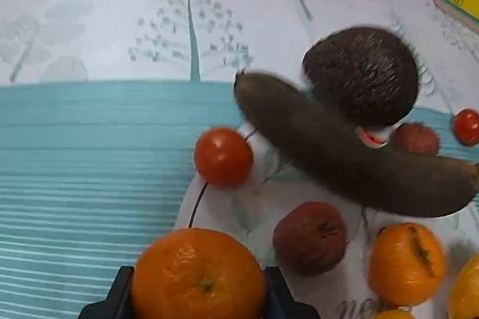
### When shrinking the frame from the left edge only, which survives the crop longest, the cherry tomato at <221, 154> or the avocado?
the avocado

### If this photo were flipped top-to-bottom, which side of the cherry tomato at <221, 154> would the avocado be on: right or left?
right

